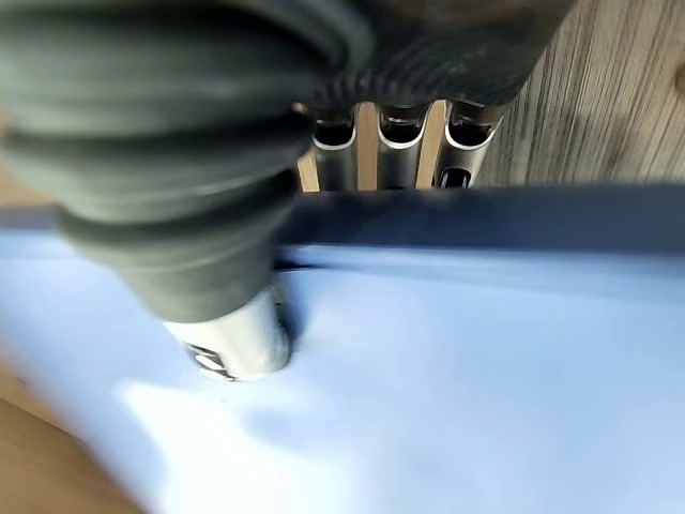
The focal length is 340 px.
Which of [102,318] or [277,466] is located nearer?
[102,318]

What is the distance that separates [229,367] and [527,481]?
10.0cm

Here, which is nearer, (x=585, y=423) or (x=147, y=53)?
(x=147, y=53)

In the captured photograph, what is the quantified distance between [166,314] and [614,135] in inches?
31.53

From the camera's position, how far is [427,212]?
0.079 meters

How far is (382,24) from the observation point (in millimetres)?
54

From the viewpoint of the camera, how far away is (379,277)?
0.249ft

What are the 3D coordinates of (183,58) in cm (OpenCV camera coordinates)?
(-1.7, -2.6, 4.1)

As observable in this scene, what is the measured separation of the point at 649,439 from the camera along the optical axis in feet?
0.267

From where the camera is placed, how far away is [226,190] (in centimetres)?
5.8

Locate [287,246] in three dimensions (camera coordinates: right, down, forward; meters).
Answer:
(-0.009, -0.006, 0.078)

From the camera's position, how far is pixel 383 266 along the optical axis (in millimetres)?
74

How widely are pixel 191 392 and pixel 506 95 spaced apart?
146 mm

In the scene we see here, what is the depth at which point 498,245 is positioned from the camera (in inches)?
2.56

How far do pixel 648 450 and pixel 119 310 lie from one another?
0.534 ft

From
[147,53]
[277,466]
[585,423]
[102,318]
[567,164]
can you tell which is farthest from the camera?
[567,164]

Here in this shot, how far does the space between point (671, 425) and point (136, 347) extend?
16.3cm

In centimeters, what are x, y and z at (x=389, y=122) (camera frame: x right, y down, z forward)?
(2.0, -4.8, 10.8)

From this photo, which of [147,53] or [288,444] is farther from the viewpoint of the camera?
[288,444]

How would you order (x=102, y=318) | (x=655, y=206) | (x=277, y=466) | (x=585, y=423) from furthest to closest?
(x=277, y=466) → (x=102, y=318) → (x=585, y=423) → (x=655, y=206)

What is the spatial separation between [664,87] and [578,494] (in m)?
0.708

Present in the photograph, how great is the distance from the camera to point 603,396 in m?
0.079

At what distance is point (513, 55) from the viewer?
67mm
